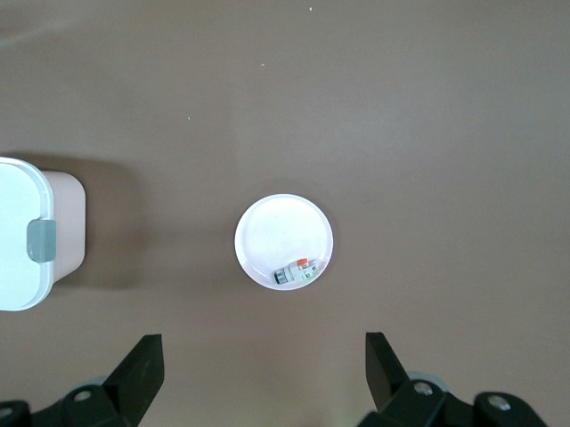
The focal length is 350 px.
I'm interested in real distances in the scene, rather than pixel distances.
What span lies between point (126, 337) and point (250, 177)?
415mm

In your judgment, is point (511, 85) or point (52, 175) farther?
point (511, 85)

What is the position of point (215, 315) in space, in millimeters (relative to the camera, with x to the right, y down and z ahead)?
(-142, 201, 688)

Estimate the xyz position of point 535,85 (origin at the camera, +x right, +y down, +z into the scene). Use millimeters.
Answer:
(450, -234, 618)

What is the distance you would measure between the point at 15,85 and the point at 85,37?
161mm

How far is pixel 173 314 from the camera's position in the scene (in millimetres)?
690

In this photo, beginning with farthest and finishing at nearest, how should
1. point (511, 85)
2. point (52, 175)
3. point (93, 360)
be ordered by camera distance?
point (93, 360), point (511, 85), point (52, 175)

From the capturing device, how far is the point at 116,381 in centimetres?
11.5

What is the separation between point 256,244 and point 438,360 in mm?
437

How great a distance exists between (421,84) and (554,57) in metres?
0.24

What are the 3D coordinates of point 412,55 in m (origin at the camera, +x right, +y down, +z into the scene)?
(0.227, -0.288, 0.617)

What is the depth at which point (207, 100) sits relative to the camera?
635mm

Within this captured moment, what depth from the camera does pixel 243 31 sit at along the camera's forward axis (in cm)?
61.8

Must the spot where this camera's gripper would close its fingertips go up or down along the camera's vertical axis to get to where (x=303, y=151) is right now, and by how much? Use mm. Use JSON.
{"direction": "up", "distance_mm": 178}

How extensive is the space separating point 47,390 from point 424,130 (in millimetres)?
926

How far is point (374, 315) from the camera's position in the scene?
2.232 feet

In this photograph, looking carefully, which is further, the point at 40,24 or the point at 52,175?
the point at 40,24

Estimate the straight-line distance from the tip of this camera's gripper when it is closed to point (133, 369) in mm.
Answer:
62

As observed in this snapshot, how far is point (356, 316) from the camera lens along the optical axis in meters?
0.68

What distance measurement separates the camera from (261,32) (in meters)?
0.62

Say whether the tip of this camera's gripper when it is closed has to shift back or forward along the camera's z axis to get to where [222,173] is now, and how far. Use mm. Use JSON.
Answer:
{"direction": "forward", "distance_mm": 488}

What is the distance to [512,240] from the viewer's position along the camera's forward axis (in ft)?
2.15

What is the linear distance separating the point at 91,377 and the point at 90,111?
540 millimetres

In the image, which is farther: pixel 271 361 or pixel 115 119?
pixel 271 361

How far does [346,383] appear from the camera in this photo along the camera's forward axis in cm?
70.1

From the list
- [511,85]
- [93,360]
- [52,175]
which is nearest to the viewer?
[52,175]

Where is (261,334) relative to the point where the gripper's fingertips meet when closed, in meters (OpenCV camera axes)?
(-0.040, 0.182, 0.527)
